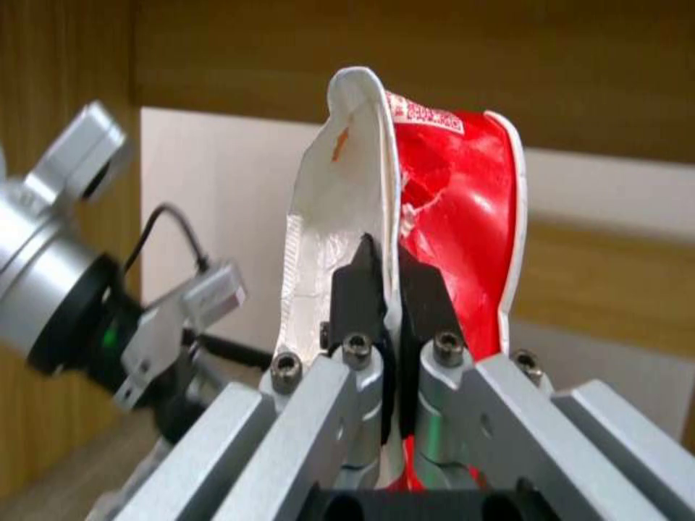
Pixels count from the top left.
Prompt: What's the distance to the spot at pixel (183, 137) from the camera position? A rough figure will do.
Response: ~41 inches

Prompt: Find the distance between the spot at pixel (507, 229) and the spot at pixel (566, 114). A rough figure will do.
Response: ~20 inches

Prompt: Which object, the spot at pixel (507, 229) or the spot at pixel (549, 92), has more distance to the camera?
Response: the spot at pixel (549, 92)

